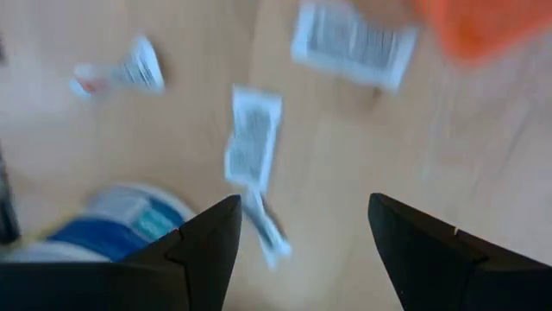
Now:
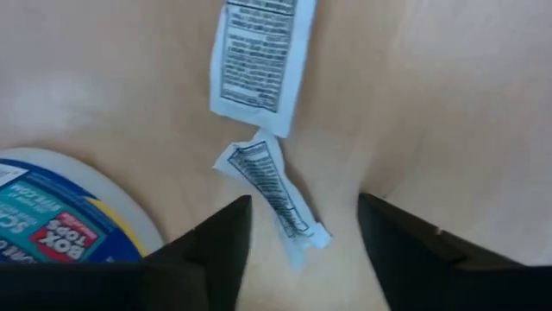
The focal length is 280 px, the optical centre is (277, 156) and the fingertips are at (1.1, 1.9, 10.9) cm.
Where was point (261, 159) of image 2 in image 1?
[251, 203]
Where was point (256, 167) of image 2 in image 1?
[248, 207]
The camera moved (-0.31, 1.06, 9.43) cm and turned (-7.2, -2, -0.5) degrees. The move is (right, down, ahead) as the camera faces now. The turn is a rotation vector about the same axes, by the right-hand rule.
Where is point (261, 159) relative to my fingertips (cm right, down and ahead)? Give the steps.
Match in image 1: (251, 203)
Lens distortion: small
Corrected for the turn = (251, 203) rotated by (7.2, 2, 0.5) degrees = (261, 167)
Shift in y = 167 - 159 = 8 px, too small to triangulate
Depth ≈ 10.6 cm
Right of the camera = (x - centre x) × depth / focal length = (261 - 277) × 10.6 / 280 = -0.6 cm
Down from the camera = (y - centre y) × depth / focal length = (159 - 156) × 10.6 / 280 = 0.1 cm
Offset = (right, down, depth) - fingertips = (-0.6, 0.1, 10.6) - (1.1, 1.9, 10.9) = (-1.7, -1.8, -0.3) cm
Between the fingers? maybe
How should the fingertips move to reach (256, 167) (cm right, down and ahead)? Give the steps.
Match in image 1: (248, 207)
Lens distortion: small, but the shift is too small to rely on once the turn is undone
Depth ≈ 10.8 cm
Right of the camera = (x - centre x) × depth / focal length = (256 - 277) × 10.8 / 280 = -0.8 cm
Down from the camera = (y - centre y) × depth / focal length = (167 - 156) × 10.8 / 280 = 0.4 cm
Offset = (right, down, depth) - fingertips = (-0.8, 0.4, 10.8) - (1.1, 1.9, 10.9) = (-1.9, -1.5, -0.1) cm
Between the fingers? maybe
